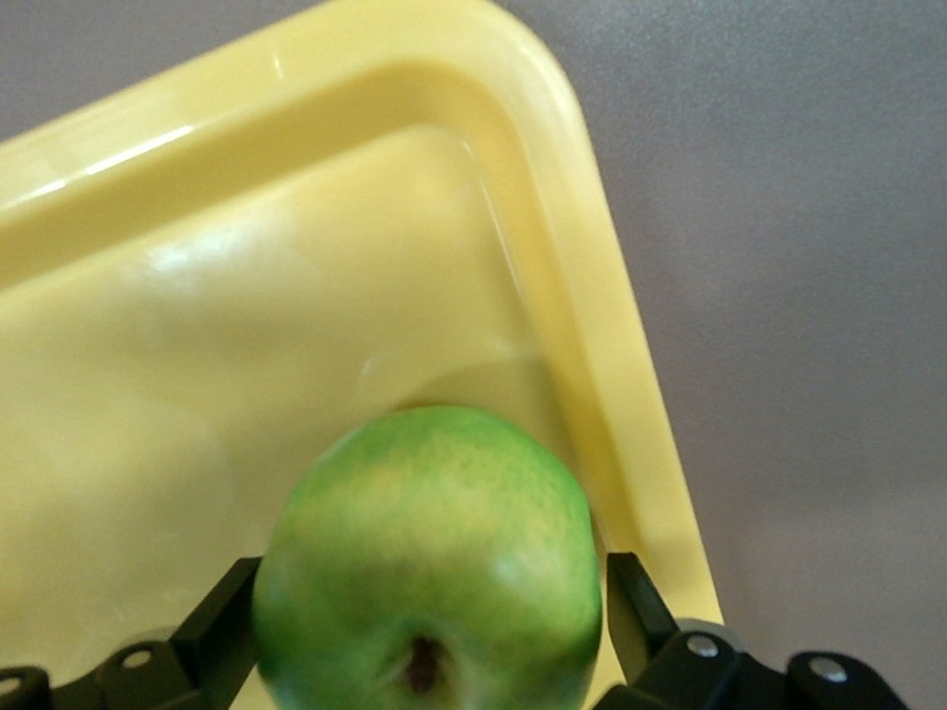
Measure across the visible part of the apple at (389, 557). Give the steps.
Physical span ≈ 7.0 cm
Opposite edges: (264, 557), (597, 557)
Span in the image = 597 - 264 = 333 px
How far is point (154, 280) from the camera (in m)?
0.152
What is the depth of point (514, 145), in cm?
11.6
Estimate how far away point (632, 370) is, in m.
0.130
